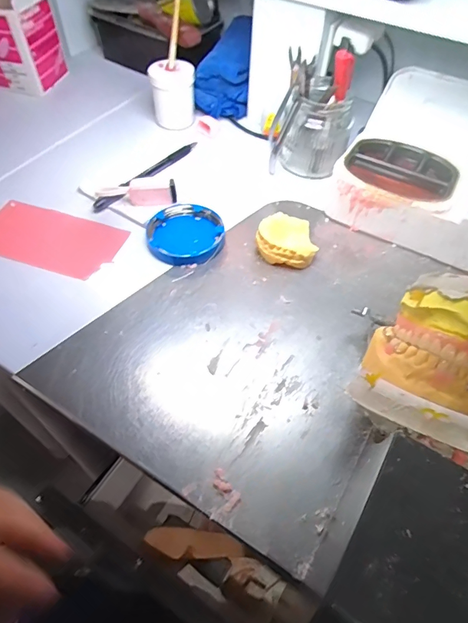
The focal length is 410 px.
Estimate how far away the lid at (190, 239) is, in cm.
41.8
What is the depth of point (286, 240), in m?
0.397
